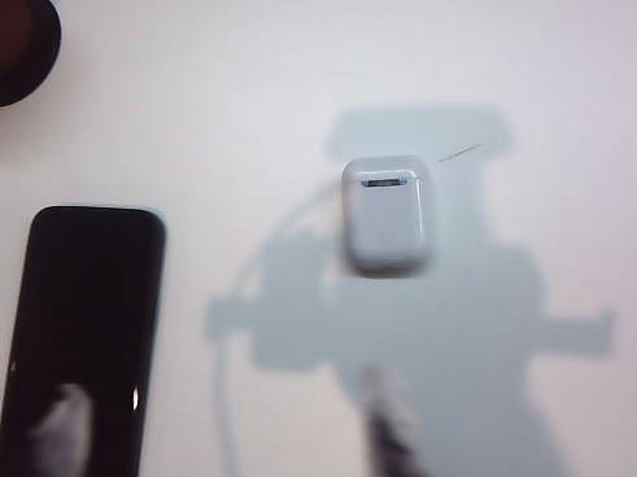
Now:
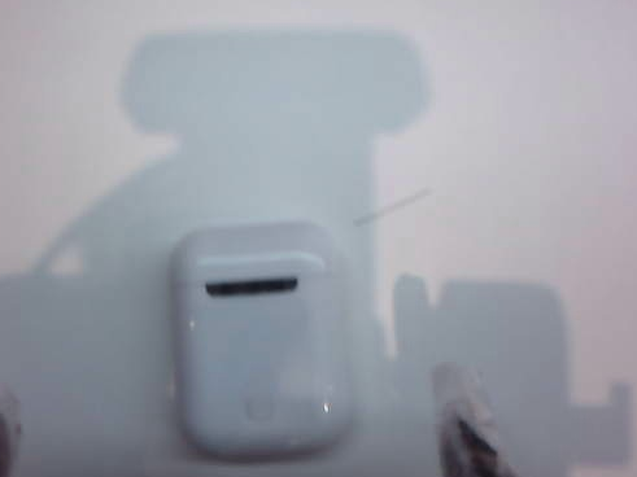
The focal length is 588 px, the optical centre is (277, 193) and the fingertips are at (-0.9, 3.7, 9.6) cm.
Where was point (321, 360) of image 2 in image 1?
[417, 216]
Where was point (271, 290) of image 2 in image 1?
[393, 185]
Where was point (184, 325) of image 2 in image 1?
[349, 200]
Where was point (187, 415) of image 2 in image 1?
[351, 243]
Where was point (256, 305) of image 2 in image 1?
[385, 191]
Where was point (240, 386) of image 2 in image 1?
[377, 228]
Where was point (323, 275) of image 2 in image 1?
[417, 178]
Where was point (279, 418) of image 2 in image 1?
[397, 242]
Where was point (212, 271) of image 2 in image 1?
[363, 175]
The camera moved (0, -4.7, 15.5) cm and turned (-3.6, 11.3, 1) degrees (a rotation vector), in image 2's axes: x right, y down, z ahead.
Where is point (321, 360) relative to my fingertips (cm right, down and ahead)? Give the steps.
Match in image 1: (417, 216)
Lens distortion: small
With the camera's turn undone = (417, 216) rotated by (3.6, -11.3, -1) degrees = (298, 177)
Shift in y = 177 - 360 = -183 px
Pixels from centre = 177 - 193 = -16 px
Depth = (focal length * move down - pixels from centre * move ahead) / shift = (588 * (-4.7) - (-16) * 15.5) / (-183) = (-2763.6 - (-248)) / (-183) = -2515.6 / (-183) = 13.7 cm
Right of the camera = (x - centre x) * depth / focal length = (321 - 277) * 13.7 / 588 = 1.0 cm
Down from the camera = (y - centre y) * depth / focal length = (360 - 193) * 13.7 / 588 = 3.9 cm
From the fingertips = (right, down, depth) - fingertips = (1.0, 3.9, 13.7) - (-0.9, 3.7, 9.6) = (1.9, 0.2, 4.1) cm
Between the fingers? no
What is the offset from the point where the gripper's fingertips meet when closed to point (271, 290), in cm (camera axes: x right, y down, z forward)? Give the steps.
Match in image 1: (393, 185)
Lens distortion: small
With the camera's turn undone = (393, 185) rotated by (3.6, -11.3, -1) degrees = (275, 147)
Shift in y = 147 - 290 = -143 px
Pixels from centre = 147 - 193 = -46 px
Depth = (focal length * move down - pixels from centre * move ahead) / shift = (588 * (-4.7) - (-46) * 15.5) / (-143) = (-2763.6 - (-713)) / (-143) = -2050.6 / (-143) = 14.3 cm
Right of the camera = (x - centre x) * depth / focal length = (271 - 277) * 14.3 / 588 = -0.1 cm
Down from the camera = (y - centre y) * depth / focal length = (290 - 193) * 14.3 / 588 = 2.4 cm
From the fingertips = (right, down, depth) - fingertips = (-0.1, 2.4, 14.3) - (-0.9, 3.7, 9.6) = (0.8, -1.3, 4.7) cm
Between the fingers? no
